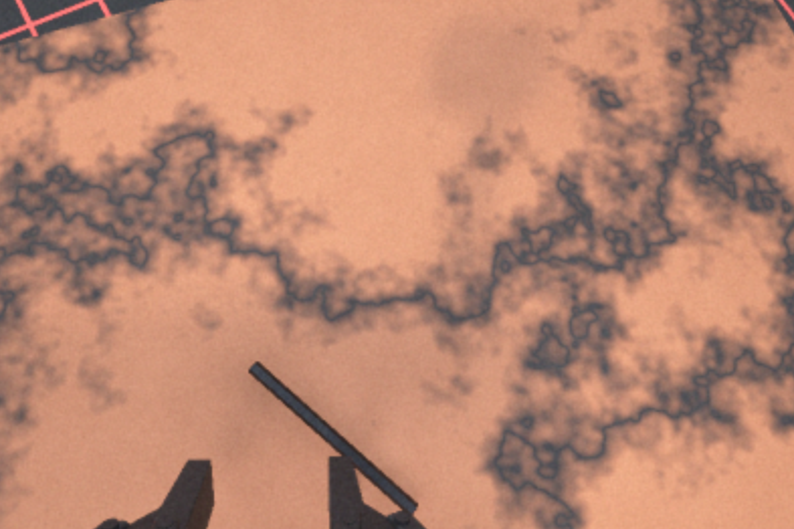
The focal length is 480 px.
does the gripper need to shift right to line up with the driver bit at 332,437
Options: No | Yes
Yes
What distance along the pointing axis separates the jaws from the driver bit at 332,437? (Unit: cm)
1.8 centimeters
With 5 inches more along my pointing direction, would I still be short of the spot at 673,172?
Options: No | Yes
No
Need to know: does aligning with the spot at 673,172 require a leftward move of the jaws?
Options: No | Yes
No
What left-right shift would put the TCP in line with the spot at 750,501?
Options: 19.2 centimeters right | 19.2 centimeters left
19.2 centimeters right
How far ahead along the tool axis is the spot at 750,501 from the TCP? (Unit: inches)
0.4 inches
